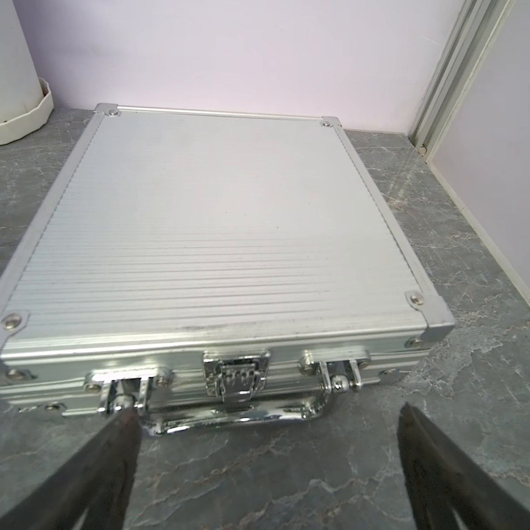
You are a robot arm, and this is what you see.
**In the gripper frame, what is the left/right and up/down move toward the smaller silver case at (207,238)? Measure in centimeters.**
3.3cm to the left, 2.6cm up

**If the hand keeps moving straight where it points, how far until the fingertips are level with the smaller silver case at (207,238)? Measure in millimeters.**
86mm

